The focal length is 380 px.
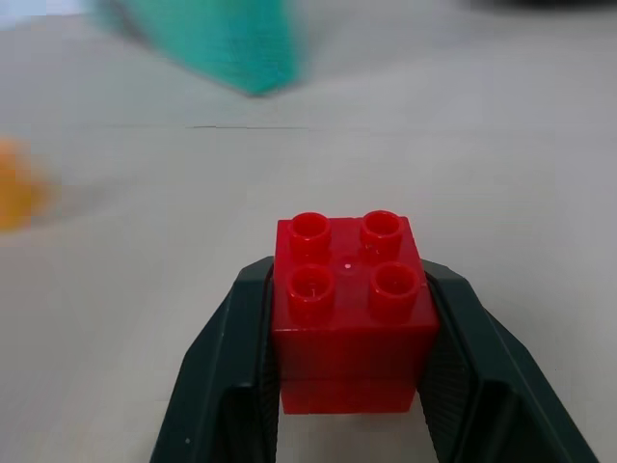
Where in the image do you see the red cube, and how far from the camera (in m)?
(351, 308), 0.069 m

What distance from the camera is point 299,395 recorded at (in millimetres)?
79

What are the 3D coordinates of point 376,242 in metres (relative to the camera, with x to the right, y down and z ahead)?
(0.014, 0.002, 0.075)

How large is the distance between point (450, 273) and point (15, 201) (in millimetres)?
208

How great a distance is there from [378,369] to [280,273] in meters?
0.027

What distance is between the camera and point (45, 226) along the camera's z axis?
0.626 feet

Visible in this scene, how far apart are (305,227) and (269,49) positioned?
20.7 centimetres

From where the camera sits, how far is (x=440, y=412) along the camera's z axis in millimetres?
67

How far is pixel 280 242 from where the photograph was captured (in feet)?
0.270

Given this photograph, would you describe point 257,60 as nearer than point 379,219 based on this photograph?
No

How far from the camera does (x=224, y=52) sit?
25.4cm

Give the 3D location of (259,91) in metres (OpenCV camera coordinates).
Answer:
(-0.030, -0.095, 0.260)

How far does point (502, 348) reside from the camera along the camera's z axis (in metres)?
0.060

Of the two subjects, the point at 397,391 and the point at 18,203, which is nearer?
the point at 397,391

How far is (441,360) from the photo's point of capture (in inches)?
2.59

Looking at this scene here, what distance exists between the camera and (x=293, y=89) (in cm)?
25.9

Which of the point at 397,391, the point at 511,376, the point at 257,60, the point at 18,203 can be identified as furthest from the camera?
the point at 257,60
